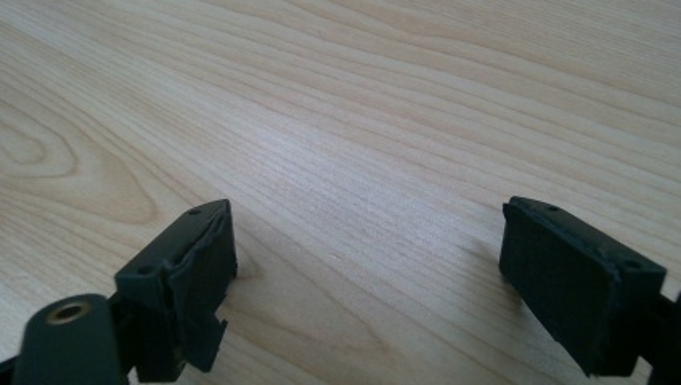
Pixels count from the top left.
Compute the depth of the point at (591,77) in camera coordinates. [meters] 0.141 m
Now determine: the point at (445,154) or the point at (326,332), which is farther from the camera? the point at (445,154)
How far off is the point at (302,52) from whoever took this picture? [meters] 0.150 m
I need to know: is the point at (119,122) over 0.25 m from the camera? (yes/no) no
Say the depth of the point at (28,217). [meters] 0.112 m
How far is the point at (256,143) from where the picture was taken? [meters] 0.126 m
